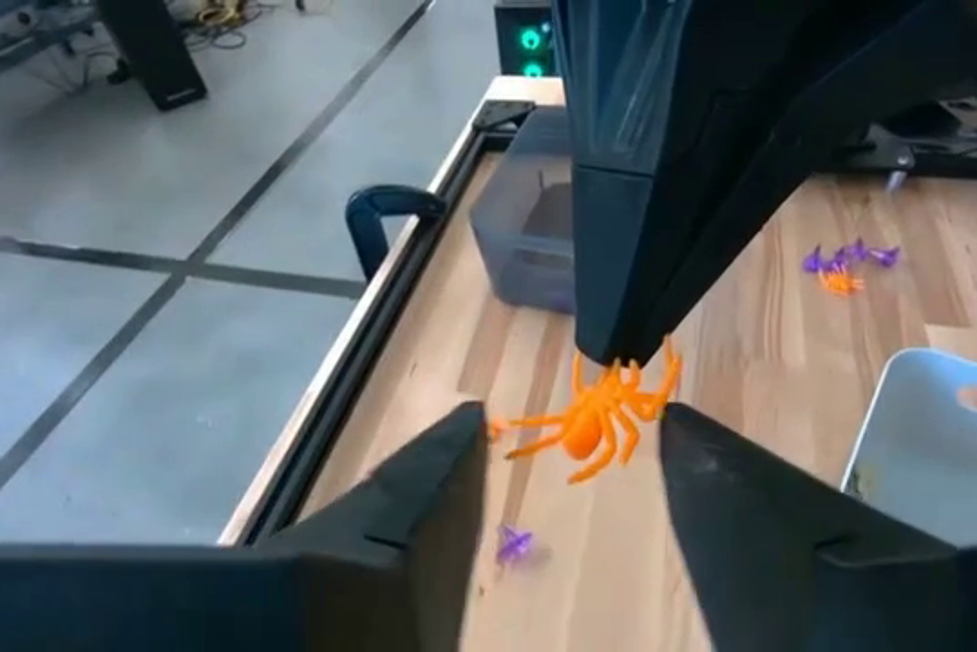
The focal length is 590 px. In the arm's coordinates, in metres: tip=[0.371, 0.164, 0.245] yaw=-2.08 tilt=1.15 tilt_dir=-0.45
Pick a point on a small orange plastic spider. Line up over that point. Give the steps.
Small orange plastic spider: at (590, 421)
Where the gripper would land: (580, 432)
Offset right in the image ≈ 0.002 m
Offset up in the image ≈ 0.000 m
Image right, in the arm's axes = (cos(yaw), sin(yaw)) = (cos(-2.08), sin(-2.08)) = (-0.487, -0.873)
Image up, in the arm's axes = (-sin(yaw), cos(yaw)) = (0.873, -0.487)
Move = offset right * image right + offset up * image up = 0.002 * (-0.487, -0.873) + 0.000 * (0.873, -0.487) = (-0.001, -0.002) m
New position = tip + move = (0.371, 0.164) + (-0.001, -0.002) = (0.370, 0.162) m
Length of the move = sqrt((-0.001)^2 + (-0.002)^2) = 0.002 m
Lined up to begin with (within 0.02 m)? 0.002 < 0.02, so yes
